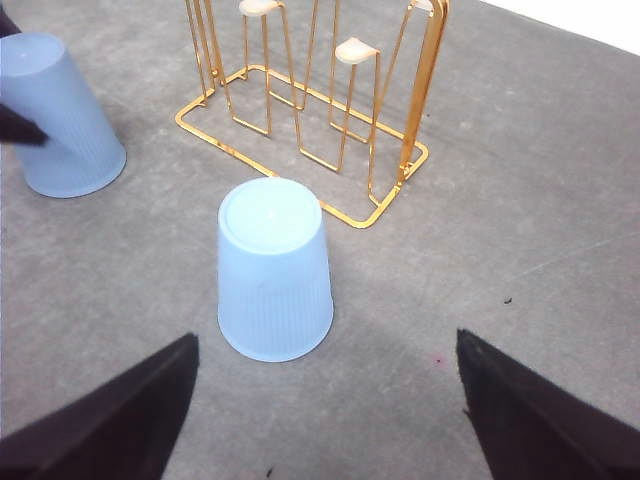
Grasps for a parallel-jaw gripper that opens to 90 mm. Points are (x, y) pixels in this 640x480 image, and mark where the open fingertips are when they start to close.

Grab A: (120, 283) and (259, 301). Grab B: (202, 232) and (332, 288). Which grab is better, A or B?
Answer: B

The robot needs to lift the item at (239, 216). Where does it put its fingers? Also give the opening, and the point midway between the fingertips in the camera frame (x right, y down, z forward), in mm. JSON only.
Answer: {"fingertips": [[200, 263], [341, 255]], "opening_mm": 83, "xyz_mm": [-33, 12, 267]}

